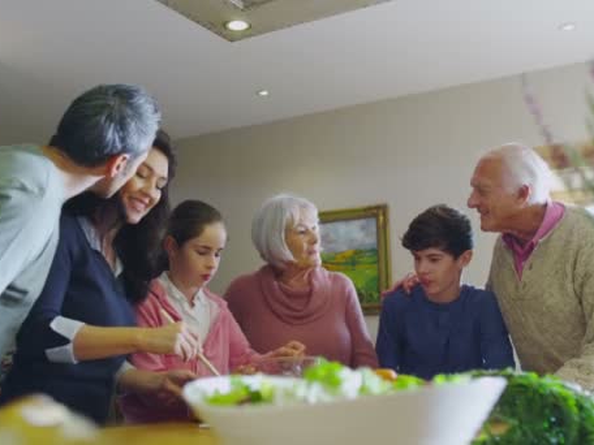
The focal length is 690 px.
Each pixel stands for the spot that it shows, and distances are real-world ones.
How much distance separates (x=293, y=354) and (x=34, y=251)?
32.7 inches

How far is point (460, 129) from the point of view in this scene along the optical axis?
13.9 ft

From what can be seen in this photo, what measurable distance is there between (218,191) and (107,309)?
3844mm

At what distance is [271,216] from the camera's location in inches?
84.6

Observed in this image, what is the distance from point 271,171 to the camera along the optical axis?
16.3ft

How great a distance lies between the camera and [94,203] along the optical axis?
4.89 feet

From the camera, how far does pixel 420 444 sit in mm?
534

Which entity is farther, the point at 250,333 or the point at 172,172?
the point at 250,333

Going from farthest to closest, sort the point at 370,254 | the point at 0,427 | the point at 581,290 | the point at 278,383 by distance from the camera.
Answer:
the point at 370,254 > the point at 581,290 > the point at 278,383 > the point at 0,427

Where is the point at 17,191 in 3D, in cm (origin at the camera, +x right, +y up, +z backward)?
(-39, 4, -95)

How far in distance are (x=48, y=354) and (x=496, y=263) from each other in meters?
1.20

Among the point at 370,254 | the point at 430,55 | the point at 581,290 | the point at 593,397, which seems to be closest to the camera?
the point at 593,397

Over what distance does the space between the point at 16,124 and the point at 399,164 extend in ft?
8.89

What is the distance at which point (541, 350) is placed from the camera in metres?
1.74

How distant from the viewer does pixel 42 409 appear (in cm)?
37

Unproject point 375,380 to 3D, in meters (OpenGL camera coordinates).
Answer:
(0.07, -0.13, -0.57)

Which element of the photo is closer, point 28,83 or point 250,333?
point 250,333

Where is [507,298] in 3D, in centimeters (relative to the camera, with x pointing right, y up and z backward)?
(56, -20, -184)

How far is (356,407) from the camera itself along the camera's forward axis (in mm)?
496

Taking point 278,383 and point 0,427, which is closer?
point 0,427

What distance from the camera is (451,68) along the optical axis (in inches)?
156

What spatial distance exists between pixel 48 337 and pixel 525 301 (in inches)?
45.7

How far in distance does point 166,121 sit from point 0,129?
1.24m
